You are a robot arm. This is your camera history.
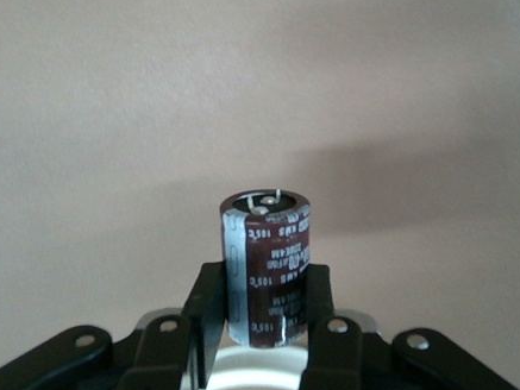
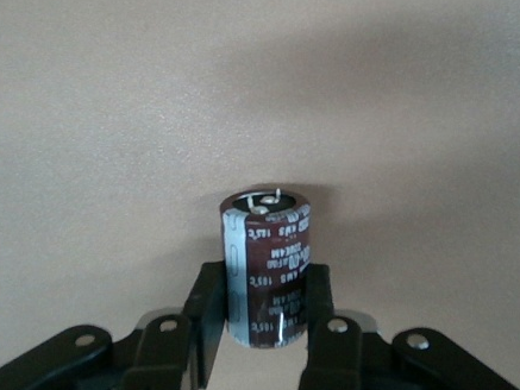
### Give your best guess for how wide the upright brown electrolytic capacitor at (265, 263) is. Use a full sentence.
Width-wise, the upright brown electrolytic capacitor at (265, 263) comes in at 2.6 cm.

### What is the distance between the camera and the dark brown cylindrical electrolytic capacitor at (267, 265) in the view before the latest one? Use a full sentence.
The distance between the camera and the dark brown cylindrical electrolytic capacitor at (267, 265) in the view before the latest one comes out to 14.1 cm.

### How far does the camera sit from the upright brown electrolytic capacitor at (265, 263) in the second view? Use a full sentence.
The camera sees the upright brown electrolytic capacitor at (265, 263) in the second view at a depth of 14.5 cm.

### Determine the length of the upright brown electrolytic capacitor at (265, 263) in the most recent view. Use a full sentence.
In the real world, the longest dimension of the upright brown electrolytic capacitor at (265, 263) in the most recent view is about 5.3 cm.

